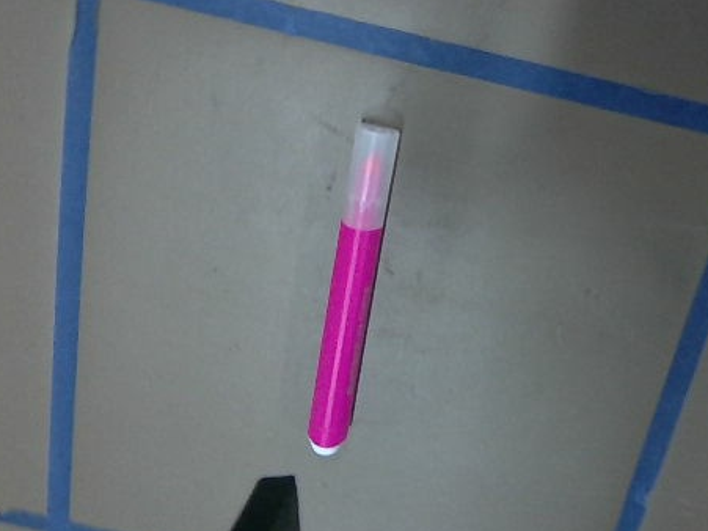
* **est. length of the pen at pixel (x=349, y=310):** 13.4 centimetres.
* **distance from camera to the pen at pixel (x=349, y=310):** 27.1 centimetres.
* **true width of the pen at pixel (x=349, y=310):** 1.7 centimetres.
